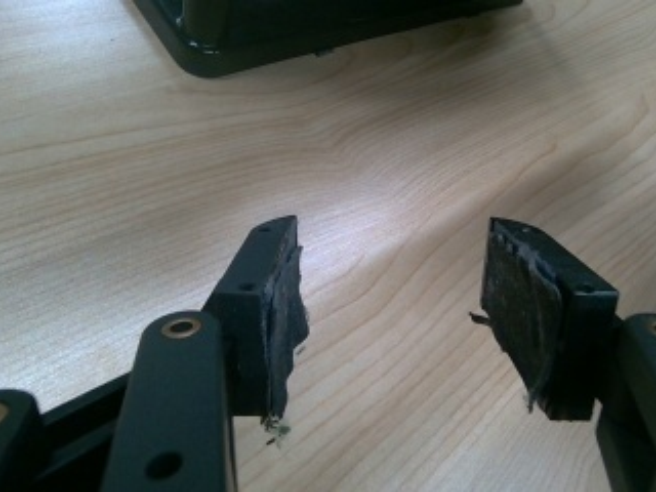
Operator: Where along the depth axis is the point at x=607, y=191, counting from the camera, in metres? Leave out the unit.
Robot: 0.254
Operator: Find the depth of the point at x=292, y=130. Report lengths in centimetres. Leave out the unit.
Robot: 19.0
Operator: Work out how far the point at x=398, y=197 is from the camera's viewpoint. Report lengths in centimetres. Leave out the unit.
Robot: 19.5
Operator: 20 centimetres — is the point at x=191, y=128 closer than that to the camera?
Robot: Yep.
